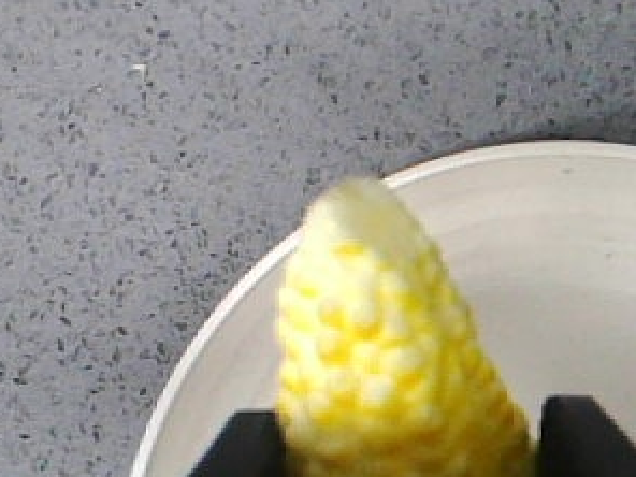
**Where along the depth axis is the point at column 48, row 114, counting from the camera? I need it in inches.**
11.9 in

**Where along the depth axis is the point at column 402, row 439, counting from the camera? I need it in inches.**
4.0 in

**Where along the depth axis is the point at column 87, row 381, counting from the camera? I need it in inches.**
11.3 in

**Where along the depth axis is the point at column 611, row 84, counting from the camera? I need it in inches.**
10.2 in

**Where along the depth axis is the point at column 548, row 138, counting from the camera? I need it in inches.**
10.2 in

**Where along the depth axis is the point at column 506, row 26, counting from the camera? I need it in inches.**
10.5 in

